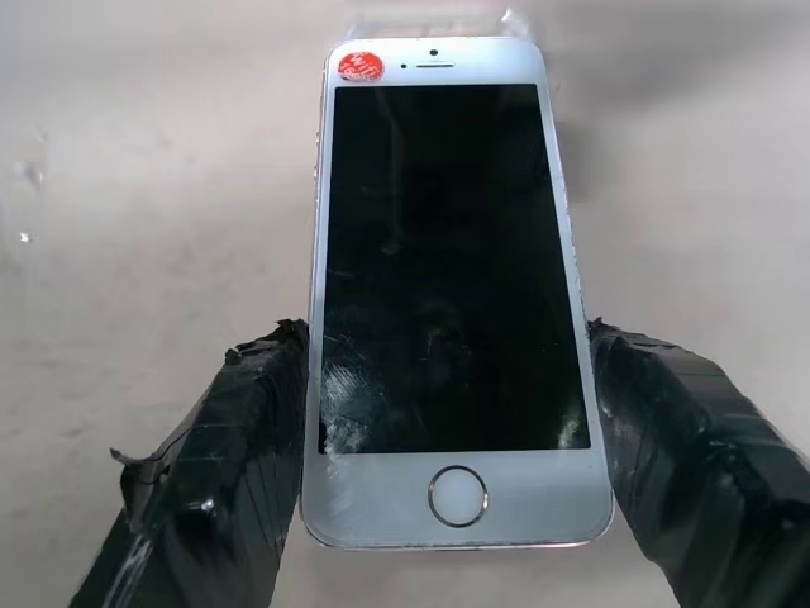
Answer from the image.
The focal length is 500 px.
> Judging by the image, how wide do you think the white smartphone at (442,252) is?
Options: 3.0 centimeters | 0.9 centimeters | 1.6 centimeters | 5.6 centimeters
5.6 centimeters
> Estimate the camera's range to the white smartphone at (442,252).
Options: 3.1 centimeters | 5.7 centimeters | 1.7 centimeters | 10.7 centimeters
10.7 centimeters
